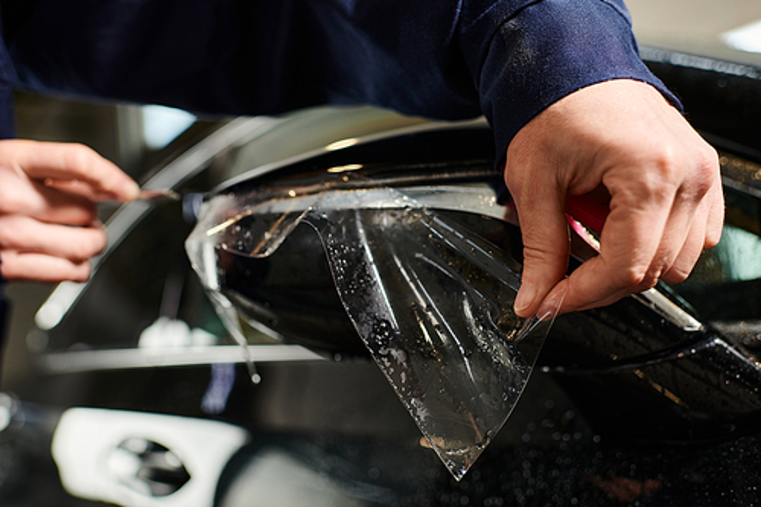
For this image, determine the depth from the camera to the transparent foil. 11.3 inches
